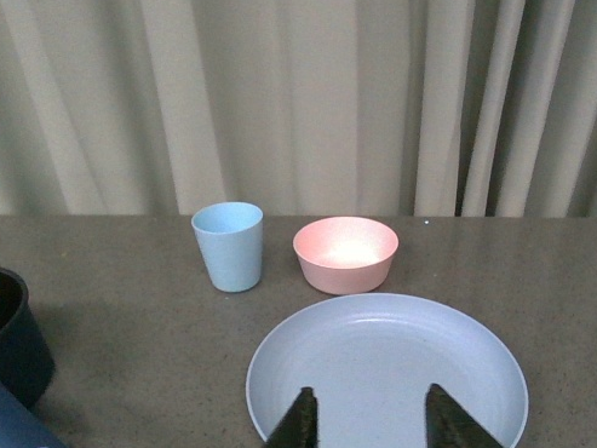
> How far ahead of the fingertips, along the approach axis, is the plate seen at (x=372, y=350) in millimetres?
290 mm
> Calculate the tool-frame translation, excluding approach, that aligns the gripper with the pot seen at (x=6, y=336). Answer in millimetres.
263 mm left / 149 mm down
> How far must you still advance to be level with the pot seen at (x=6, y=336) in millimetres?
230 mm
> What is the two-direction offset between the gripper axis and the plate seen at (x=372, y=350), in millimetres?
30 mm right / 207 mm down
